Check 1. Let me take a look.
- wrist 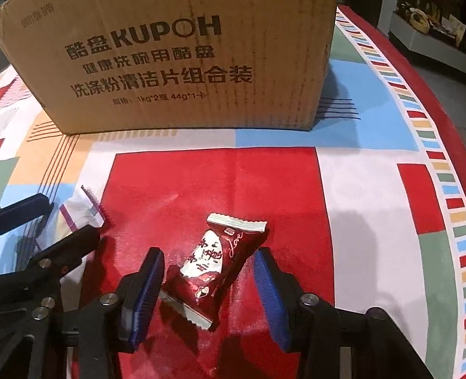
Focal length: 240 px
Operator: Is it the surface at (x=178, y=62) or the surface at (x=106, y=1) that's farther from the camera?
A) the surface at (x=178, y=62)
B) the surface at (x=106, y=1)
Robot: A
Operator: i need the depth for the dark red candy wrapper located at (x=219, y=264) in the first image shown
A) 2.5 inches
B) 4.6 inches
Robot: B
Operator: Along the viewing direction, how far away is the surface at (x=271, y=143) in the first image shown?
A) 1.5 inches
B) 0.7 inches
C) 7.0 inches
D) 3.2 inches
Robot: C
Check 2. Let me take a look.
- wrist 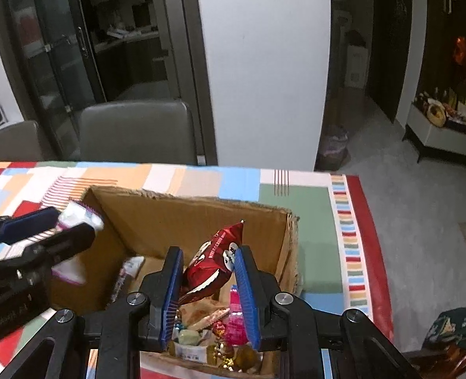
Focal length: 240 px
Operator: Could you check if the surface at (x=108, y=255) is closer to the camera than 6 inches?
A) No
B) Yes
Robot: A
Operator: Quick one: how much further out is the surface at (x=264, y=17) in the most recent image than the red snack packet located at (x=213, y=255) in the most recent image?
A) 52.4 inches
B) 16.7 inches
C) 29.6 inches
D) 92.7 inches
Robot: C
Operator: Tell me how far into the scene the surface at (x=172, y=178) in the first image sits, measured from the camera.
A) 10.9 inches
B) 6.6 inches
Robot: B
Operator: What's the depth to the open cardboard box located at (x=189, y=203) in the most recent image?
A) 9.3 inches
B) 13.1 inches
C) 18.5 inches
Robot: A
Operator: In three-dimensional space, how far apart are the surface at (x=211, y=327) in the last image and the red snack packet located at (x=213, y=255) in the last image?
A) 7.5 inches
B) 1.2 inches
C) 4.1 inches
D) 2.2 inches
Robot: A
